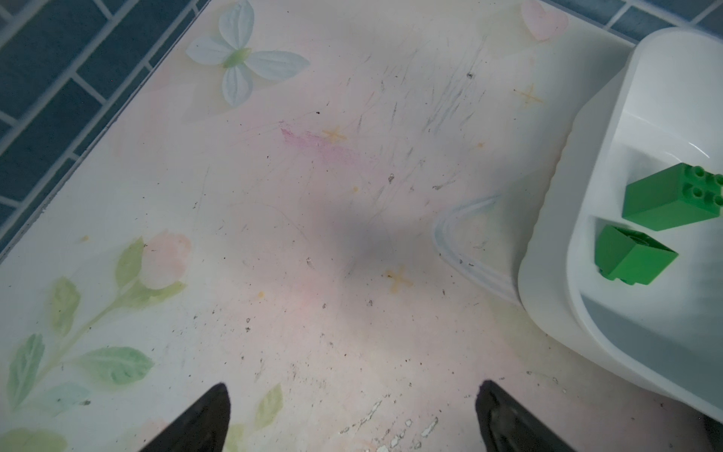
Query: Which gripper side, left or right, should face the square green brick at 631,256 for a sideways push, as the camera sees it?
Result: right
Query: Is it false that the square green brick at 631,256 sits left of the photo's centre?
Result: yes
